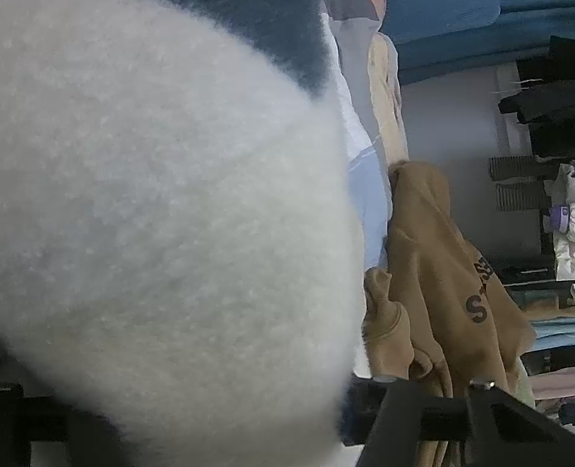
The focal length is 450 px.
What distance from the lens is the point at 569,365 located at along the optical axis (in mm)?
1700

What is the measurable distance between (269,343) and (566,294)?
181.8 centimetres

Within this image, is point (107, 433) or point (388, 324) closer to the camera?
point (107, 433)

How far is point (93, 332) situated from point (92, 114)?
0.041 m

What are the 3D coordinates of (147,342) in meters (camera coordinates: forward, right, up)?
(0.080, -0.026, -0.021)

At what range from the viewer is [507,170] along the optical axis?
209.1 cm

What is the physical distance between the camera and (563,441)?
0.065m

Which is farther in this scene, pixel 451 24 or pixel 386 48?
pixel 451 24

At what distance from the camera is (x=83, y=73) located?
0.067 metres

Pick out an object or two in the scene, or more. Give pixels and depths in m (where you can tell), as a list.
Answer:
- fleece garment [127,215]
- tan hoodie [436,263]: 0.621 m

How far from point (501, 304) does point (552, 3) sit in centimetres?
193.7

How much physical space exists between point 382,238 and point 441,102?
2.050 metres

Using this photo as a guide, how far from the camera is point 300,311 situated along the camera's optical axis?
8.6 cm

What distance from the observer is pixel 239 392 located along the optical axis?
0.084m

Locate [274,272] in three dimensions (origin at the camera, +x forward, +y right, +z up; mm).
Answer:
(84, -2, -7)

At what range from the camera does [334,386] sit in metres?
0.095

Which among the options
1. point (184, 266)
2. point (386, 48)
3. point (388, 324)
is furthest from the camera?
point (386, 48)

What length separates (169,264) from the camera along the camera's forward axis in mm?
78
